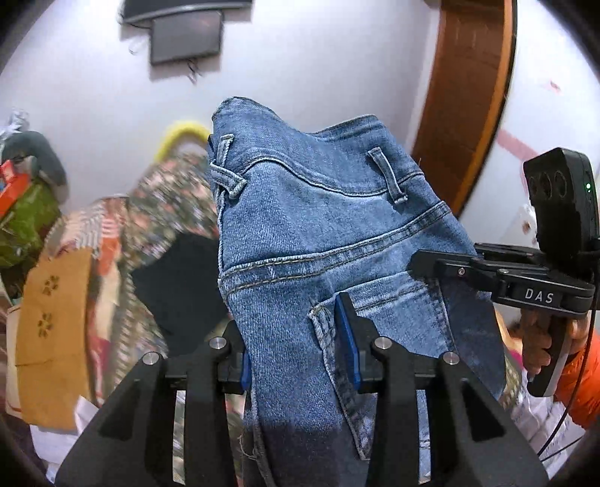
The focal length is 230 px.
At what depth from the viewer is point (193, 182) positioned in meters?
0.561

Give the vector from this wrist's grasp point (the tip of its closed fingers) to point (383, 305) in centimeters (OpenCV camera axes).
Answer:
(5.2, 0.5, 0.3)

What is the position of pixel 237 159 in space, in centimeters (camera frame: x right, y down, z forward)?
(-3.3, -4.4, 11.2)

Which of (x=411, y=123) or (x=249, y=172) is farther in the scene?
(x=411, y=123)

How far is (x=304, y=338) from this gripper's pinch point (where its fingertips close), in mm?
39

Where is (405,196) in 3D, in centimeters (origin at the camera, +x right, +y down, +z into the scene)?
(7.9, -3.5, 15.9)

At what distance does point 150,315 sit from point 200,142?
118.7cm

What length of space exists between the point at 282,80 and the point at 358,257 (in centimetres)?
149.9

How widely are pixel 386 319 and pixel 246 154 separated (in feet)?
0.411

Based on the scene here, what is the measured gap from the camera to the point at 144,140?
3.368ft

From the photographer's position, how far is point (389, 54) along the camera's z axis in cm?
132.0

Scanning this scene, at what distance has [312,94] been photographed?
136.1 cm

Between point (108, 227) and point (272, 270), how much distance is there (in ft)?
2.794

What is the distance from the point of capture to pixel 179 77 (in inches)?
35.40

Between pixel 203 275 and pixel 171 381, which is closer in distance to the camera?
pixel 171 381

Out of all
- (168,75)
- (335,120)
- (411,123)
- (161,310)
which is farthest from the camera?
(411,123)

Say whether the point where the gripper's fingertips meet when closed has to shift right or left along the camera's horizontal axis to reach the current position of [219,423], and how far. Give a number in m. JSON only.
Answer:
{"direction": "left", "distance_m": 0.021}

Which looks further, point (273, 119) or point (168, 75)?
point (168, 75)

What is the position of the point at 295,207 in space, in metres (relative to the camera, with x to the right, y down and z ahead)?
(-0.003, -0.018, 0.122)

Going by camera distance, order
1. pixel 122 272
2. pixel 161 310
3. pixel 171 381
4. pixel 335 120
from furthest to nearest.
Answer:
pixel 335 120 > pixel 122 272 > pixel 161 310 > pixel 171 381

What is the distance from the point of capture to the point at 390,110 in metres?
1.754

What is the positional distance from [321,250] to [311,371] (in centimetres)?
6.0

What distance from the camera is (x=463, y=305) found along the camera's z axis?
13.7 centimetres

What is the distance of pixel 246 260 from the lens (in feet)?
0.303

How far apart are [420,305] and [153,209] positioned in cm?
61.9

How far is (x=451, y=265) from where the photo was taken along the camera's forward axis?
0.421 feet

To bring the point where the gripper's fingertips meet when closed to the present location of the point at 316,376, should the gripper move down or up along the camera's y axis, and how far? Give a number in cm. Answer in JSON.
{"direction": "down", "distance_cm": 2.4}
